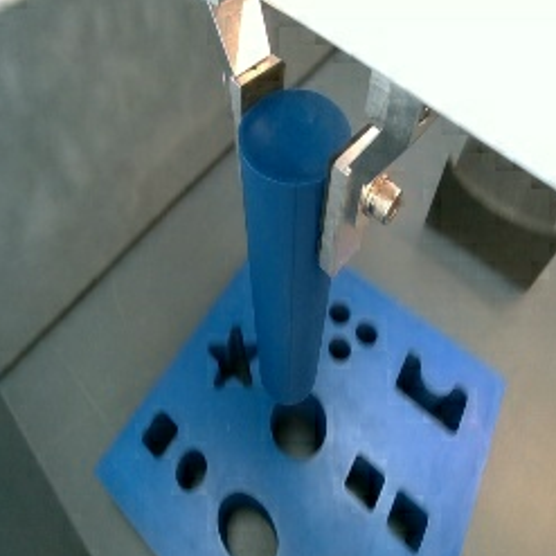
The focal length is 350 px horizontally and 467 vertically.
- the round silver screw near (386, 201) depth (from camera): 11.2 cm
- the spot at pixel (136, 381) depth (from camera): 33.5 cm
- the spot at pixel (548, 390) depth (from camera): 33.0 cm
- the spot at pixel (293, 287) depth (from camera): 15.2 cm
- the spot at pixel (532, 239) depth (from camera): 34.7 cm
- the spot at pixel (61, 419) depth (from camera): 31.9 cm
